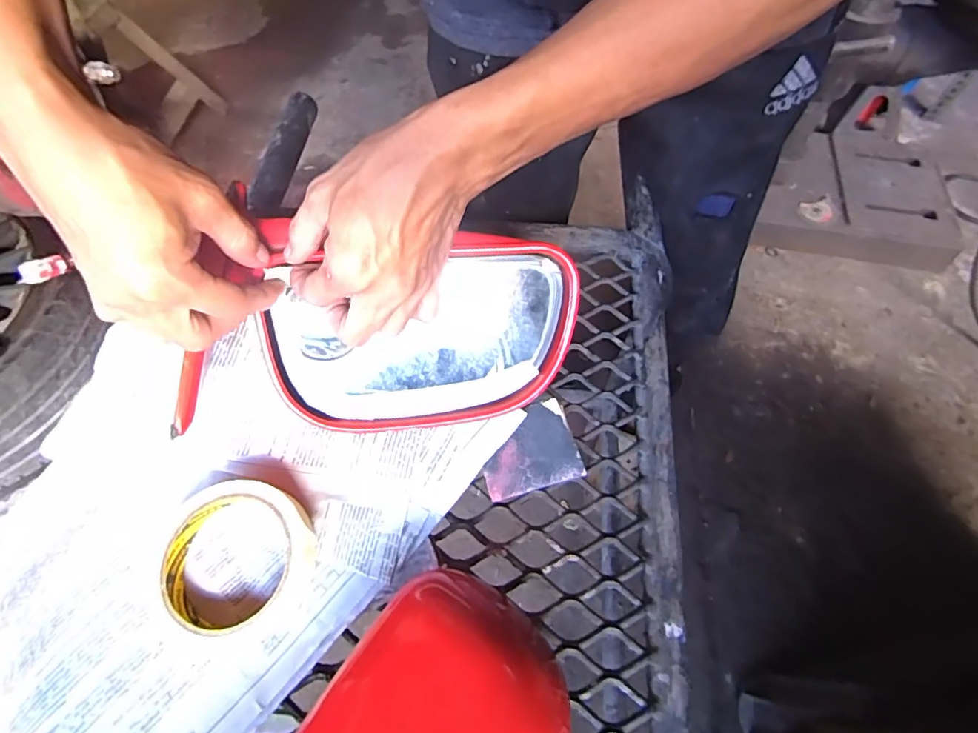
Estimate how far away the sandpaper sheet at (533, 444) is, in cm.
36.1
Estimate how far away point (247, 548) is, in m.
0.312
